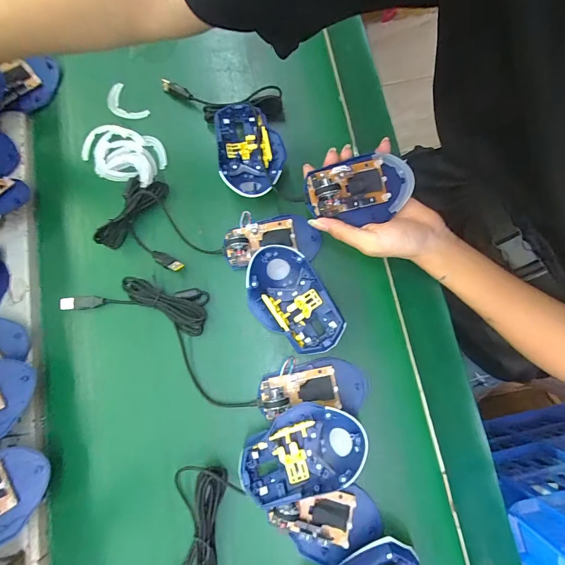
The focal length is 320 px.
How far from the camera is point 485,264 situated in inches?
12.89

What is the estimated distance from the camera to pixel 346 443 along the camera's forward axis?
32.0cm

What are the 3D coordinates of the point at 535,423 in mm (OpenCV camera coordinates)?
(419, 232, 529)

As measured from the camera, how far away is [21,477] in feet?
1.035

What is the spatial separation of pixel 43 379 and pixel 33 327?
5.9cm

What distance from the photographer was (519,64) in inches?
8.26

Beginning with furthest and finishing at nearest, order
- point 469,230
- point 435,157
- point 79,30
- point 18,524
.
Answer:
point 435,157
point 469,230
point 18,524
point 79,30

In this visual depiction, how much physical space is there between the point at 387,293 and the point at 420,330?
0.054 metres

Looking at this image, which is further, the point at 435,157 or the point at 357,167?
the point at 435,157

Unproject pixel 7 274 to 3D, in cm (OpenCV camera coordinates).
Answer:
(-31.8, -1.1, 38.4)

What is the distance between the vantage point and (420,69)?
3.802 feet

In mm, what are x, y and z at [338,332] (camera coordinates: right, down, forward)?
(57, 49, 328)

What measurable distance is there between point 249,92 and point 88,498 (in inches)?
19.95

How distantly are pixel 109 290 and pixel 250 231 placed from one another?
175 millimetres

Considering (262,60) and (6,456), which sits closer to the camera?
(6,456)

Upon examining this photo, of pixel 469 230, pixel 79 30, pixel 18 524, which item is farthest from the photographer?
pixel 469 230

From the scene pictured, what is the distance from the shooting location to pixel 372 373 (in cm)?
36.2

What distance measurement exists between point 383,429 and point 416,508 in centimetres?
7.7

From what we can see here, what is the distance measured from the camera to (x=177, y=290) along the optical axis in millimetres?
370

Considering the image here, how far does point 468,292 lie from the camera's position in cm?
33.4

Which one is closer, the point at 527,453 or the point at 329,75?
the point at 329,75

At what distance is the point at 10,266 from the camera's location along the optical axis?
1.263 feet

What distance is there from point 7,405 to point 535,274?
0.561 metres
